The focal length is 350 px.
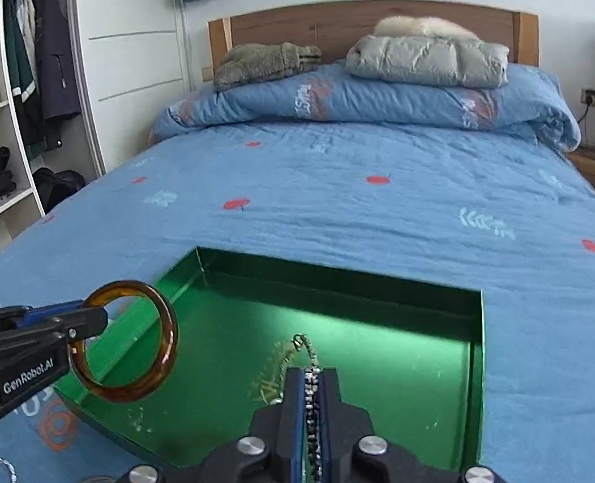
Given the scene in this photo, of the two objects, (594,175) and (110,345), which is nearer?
(110,345)

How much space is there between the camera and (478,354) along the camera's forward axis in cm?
22.2

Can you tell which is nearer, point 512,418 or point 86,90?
point 512,418

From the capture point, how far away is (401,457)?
0.215 feet

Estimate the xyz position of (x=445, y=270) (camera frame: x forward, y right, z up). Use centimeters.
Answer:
(36.6, 16.6, -3.0)

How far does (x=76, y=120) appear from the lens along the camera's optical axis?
125.8 cm

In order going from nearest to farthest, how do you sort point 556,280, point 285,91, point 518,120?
1. point 556,280
2. point 518,120
3. point 285,91

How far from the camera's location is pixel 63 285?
0.410 meters

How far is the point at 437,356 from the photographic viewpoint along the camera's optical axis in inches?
9.96

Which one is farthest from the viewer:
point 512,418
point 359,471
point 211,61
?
point 211,61

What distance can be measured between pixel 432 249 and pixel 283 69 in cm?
101.4

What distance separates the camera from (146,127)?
5.138 feet

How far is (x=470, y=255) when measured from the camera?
0.387m

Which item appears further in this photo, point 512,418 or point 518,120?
point 518,120

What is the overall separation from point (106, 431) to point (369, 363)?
0.208 m

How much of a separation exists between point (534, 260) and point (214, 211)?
0.470 m

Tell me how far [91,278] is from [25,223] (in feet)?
3.859

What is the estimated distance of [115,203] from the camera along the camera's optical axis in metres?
0.671

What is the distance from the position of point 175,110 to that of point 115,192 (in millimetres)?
652

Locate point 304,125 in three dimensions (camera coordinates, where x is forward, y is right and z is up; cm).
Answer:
(114.0, 2.0, 39.6)

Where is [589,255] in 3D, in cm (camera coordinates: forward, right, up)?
(36.4, 41.0, -0.4)

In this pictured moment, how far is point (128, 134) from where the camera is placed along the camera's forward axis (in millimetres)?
1459

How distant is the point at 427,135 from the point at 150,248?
800 millimetres
